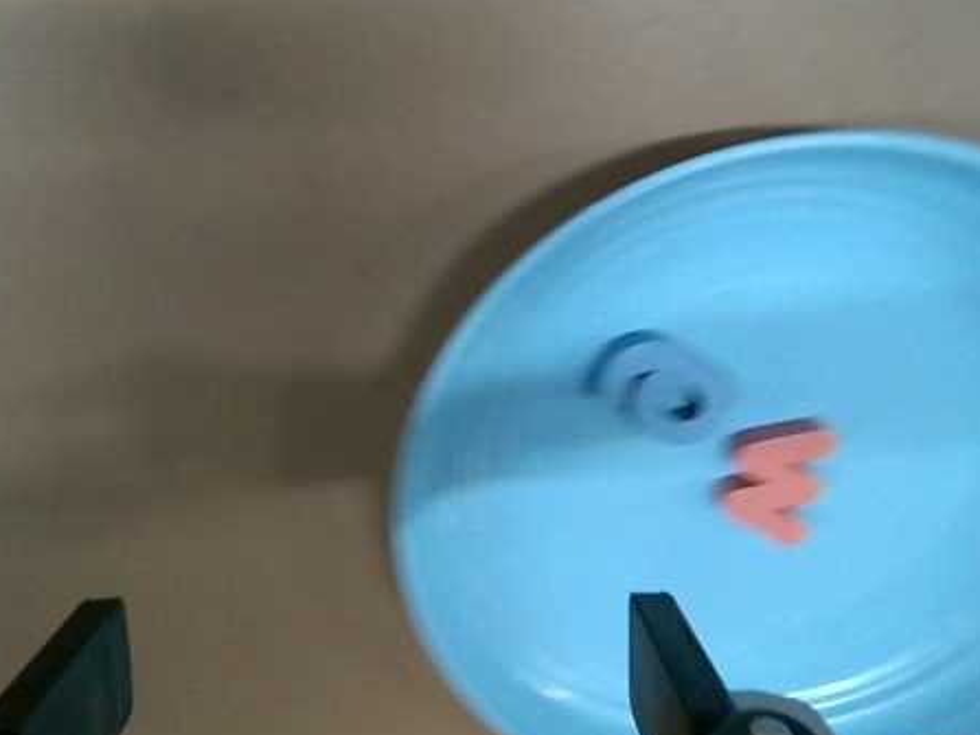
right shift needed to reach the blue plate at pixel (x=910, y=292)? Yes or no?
yes

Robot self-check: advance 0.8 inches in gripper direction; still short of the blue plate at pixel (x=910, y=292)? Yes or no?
yes

